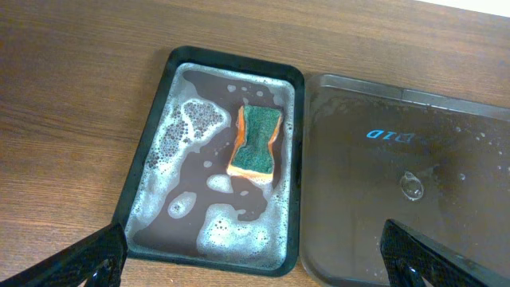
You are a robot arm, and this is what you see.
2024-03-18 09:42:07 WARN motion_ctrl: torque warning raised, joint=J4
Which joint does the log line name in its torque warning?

J4

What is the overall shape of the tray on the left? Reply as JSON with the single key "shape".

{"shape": "rectangle with rounded corners"}

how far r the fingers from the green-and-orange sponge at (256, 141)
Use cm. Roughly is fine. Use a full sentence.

The green-and-orange sponge at (256, 141) lies roughly 23 centimetres from the fingertips.

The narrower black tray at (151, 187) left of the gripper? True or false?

true

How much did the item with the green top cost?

Can't tell from the photo.

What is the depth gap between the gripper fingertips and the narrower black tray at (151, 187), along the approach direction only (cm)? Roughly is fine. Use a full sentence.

Measured along the approach axis, the fingertips are short of the narrower black tray at (151, 187) by 17 centimetres.

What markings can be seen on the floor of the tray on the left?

It has irregular whitish patches scattered over a darker surface.

